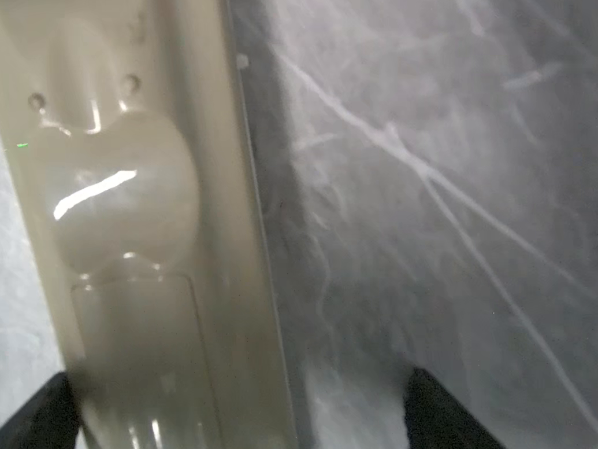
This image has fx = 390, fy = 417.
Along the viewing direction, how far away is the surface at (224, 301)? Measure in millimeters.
77 millimeters
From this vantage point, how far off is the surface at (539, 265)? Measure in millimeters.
99 millimeters
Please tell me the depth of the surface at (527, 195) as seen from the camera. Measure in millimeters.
94 millimeters
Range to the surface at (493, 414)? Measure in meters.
0.112 meters
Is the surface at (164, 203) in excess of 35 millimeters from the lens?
yep
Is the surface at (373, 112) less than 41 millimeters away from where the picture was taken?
nope
